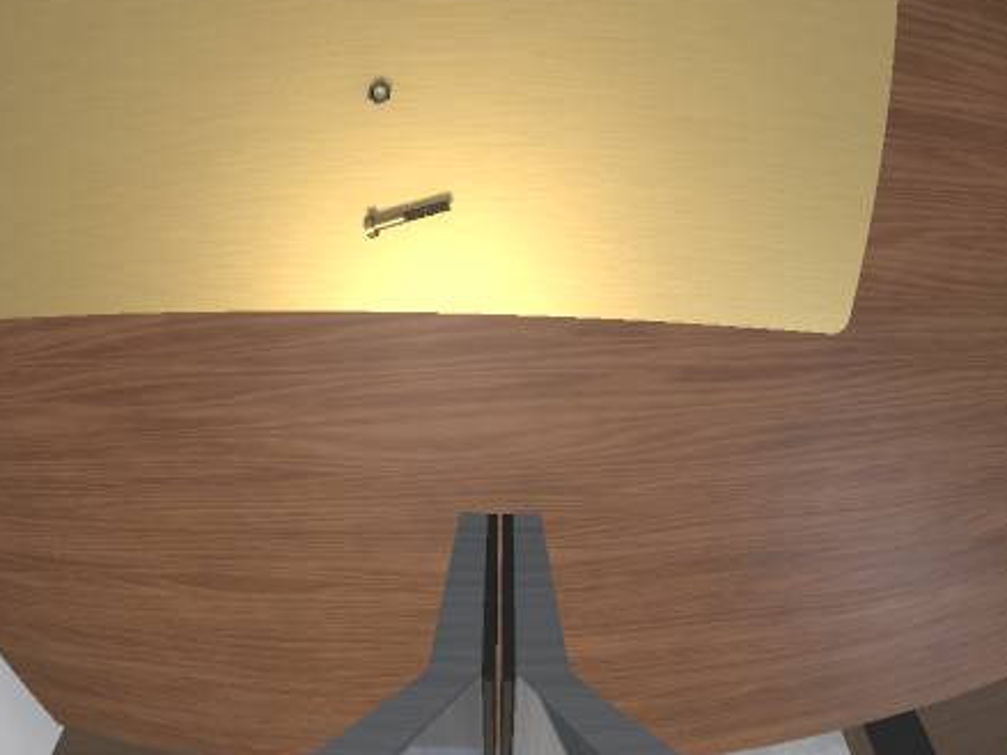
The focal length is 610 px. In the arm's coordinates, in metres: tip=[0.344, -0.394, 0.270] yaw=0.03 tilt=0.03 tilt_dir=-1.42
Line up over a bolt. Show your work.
Bolt: at (402, 216)
Going straight down, the gripper lands at: (502, 241)
Offset right in the image ≈ -0.048 m
Offset up in the image ≈ 0.013 m
Image right, in the arm's axes = (cos(yaw), sin(yaw)) = (cos(0.03), sin(0.03)) = (1.000, 0.030)
Image up, in the arm's axes = (-sin(yaw), cos(yaw)) = (-0.030, 1.000)
Move = offset right * image right + offset up * image up = -0.048 * (1.000, 0.030) + 0.013 * (-0.030, 1.000) = (-0.048, 0.012) m
Target = tip + move = (0.344, -0.394) + (-0.048, 0.012) = (0.296, -0.382) m
Length of the move = sqrt((-0.048)^2 + 0.012^2) = 0.049 m
Already lined up (within 0.02 m)? 0.049 >= 0.02, so no
